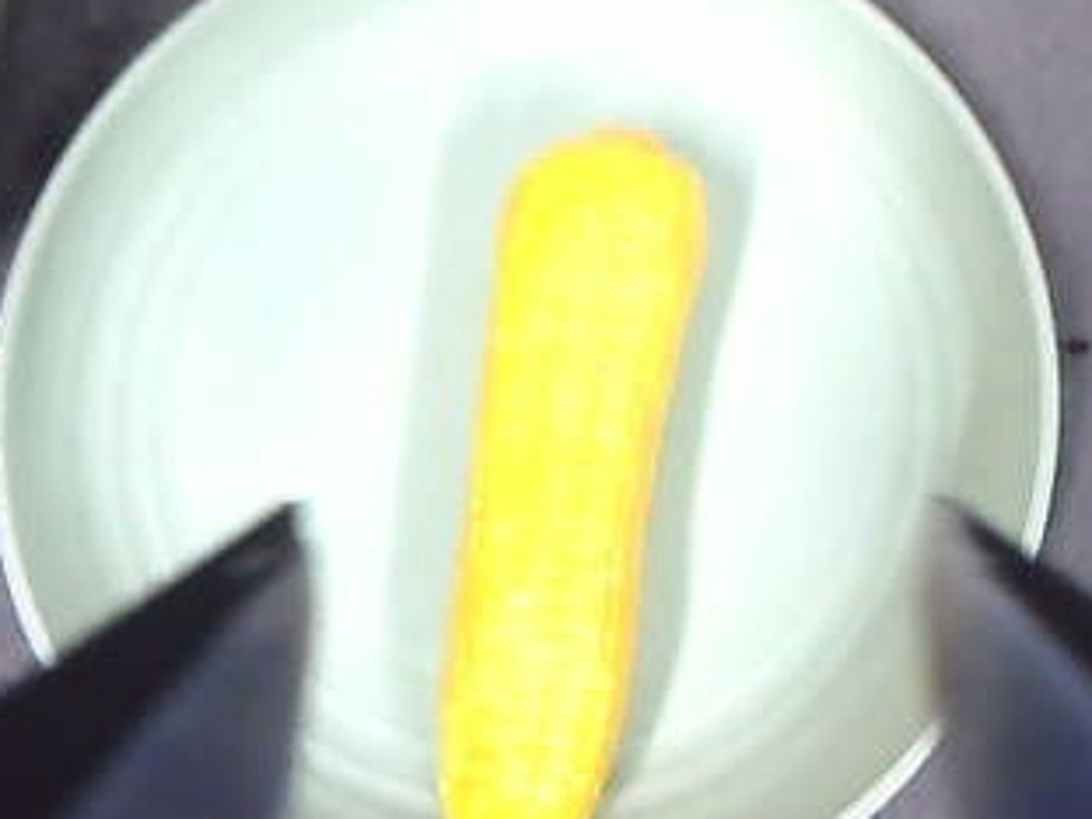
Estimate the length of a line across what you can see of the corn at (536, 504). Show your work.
Real span ≈ 3.2 cm
Edge pixels: (470, 496), (647, 519)
Span in pixels = √((647 - 470)² + (519 - 496)²) = 178 px
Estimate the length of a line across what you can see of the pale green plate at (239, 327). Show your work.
Real span ≈ 19.9 cm
Edge pixels: (171, 33), (897, 782)
Span in pixels = √((897 - 171)² + (782 - 33)²) = 1043 px
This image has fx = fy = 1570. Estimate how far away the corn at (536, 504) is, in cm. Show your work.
Distance from the camera = focal length × real span / span in pixels = 1570 × 3.2 / 178 = 28.2 cm
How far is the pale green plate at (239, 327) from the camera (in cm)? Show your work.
Distance from the camera = focal length × real span / span in pixels = 1570 × 19.9 / 1043 = 30.0 cm
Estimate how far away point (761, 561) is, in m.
0.307
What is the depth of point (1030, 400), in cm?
29.5
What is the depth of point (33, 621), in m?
0.287
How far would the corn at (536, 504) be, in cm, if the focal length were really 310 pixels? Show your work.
Distance from the camera = focal length × real span / span in pixels = 310 × 3.2 / 178 = 5.6 cm
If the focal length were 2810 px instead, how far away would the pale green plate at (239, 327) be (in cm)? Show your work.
Distance from the camera = focal length × real span / span in pixels = 2810 × 19.9 / 1043 = 53.6 cm
